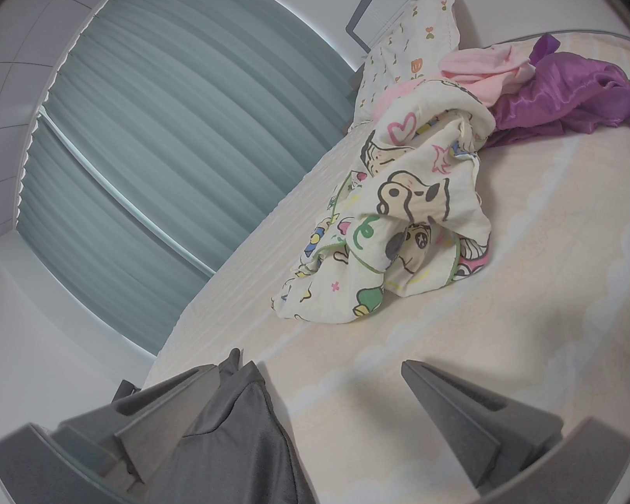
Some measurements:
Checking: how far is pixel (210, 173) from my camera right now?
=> 1238 mm
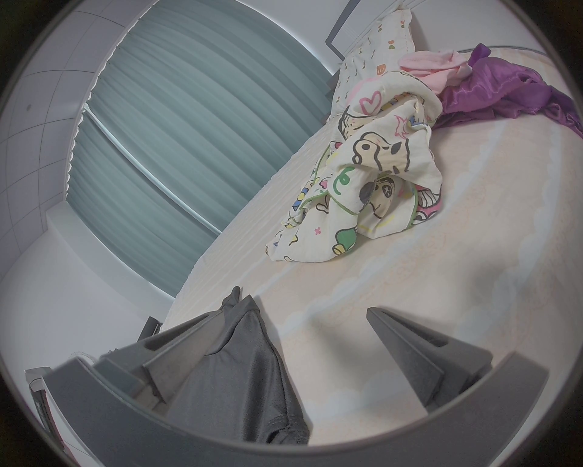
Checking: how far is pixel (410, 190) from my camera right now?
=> 107 mm
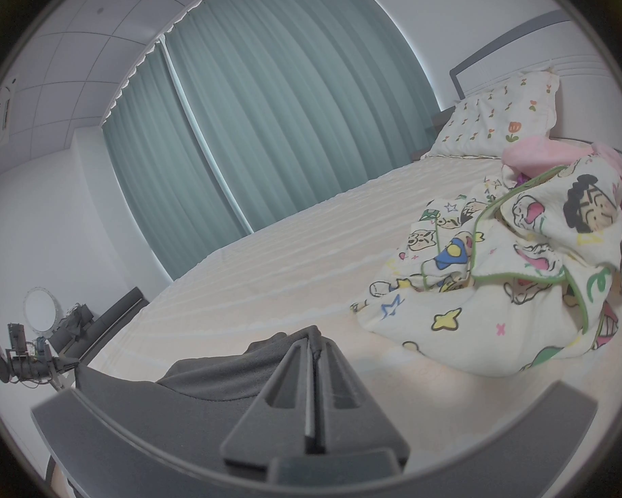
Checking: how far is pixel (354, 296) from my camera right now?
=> 200 mm
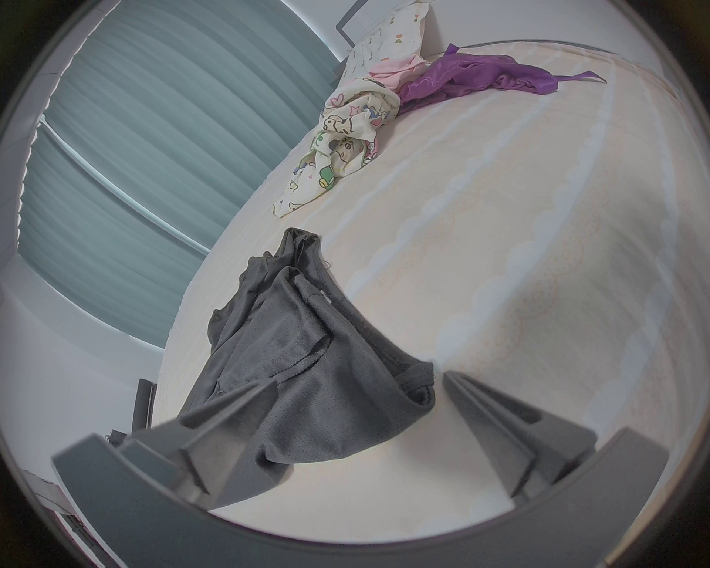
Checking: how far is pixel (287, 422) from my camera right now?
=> 111 mm
